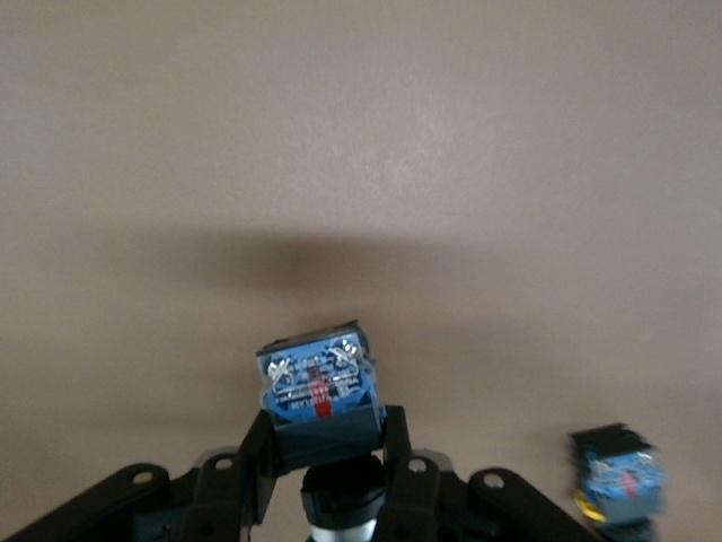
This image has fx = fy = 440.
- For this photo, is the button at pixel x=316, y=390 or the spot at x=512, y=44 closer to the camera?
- the button at pixel x=316, y=390
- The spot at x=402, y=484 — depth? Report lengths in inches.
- 4.3in
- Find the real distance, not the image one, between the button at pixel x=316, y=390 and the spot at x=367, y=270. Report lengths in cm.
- 10.6cm
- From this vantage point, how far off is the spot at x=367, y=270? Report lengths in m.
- 0.236m
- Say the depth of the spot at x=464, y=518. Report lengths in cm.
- 10.4cm
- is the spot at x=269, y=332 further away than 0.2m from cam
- yes
